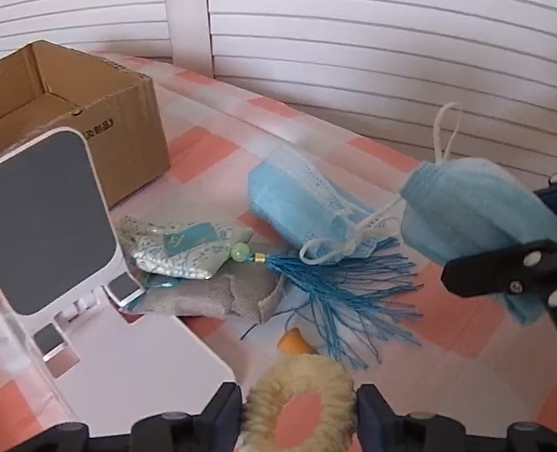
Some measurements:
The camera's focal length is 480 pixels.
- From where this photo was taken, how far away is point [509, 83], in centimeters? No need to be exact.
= 40
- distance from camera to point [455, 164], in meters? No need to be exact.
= 0.19
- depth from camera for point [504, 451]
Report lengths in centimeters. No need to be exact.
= 8
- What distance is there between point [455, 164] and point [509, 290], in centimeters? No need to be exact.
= 6
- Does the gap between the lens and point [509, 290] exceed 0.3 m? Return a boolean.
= false
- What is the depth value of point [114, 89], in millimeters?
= 337
